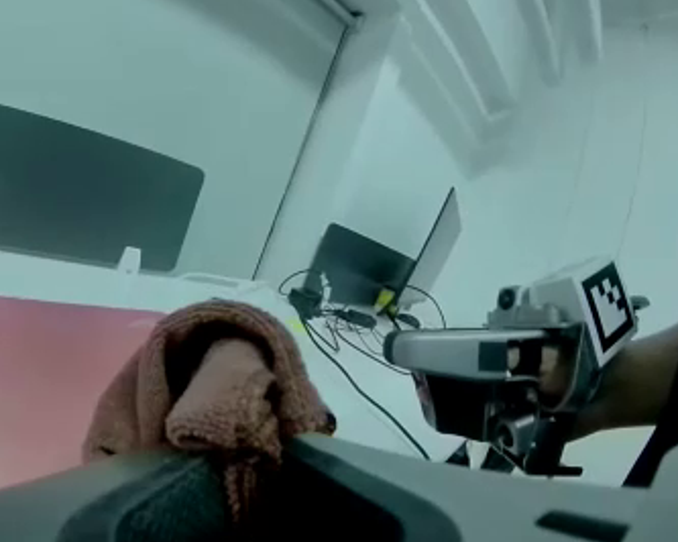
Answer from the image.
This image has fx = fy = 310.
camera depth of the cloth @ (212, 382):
0.08 m
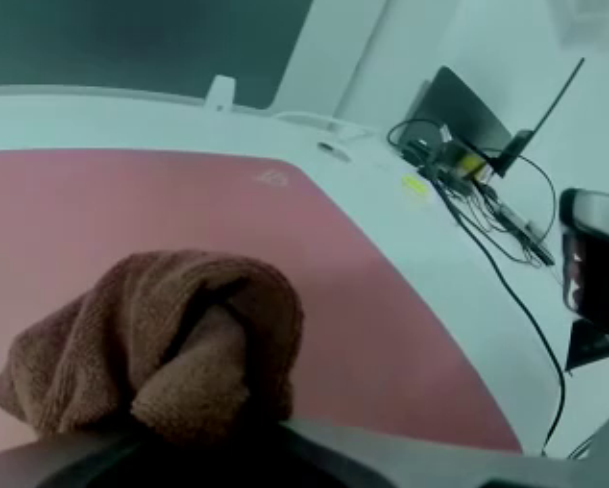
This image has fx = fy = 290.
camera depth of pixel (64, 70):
0.26 m
